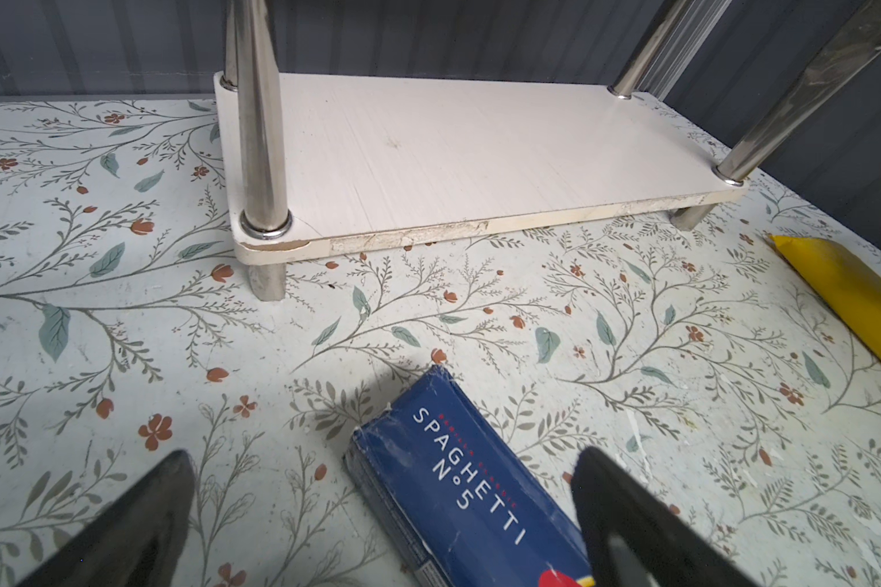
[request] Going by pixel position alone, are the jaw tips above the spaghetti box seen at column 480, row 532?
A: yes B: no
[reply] A
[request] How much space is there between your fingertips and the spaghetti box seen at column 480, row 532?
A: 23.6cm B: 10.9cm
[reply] B
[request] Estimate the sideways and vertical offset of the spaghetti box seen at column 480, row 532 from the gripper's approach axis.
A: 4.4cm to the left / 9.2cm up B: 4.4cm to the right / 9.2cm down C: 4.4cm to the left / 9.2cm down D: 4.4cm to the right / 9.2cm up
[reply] B
